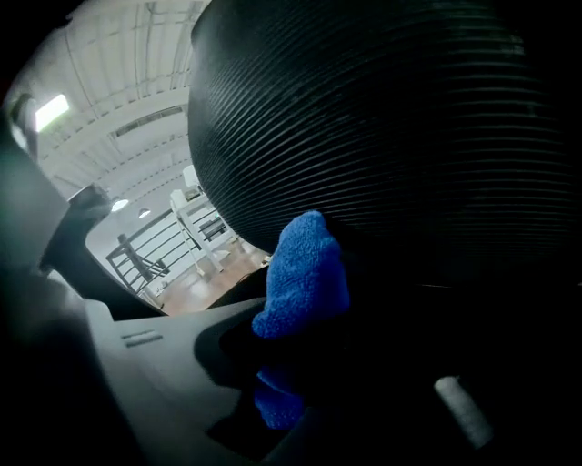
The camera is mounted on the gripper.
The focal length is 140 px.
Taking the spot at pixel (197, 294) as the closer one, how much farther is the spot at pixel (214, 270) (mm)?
307 mm.

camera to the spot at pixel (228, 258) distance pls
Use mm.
1500 mm.

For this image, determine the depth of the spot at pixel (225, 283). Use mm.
1060 mm.

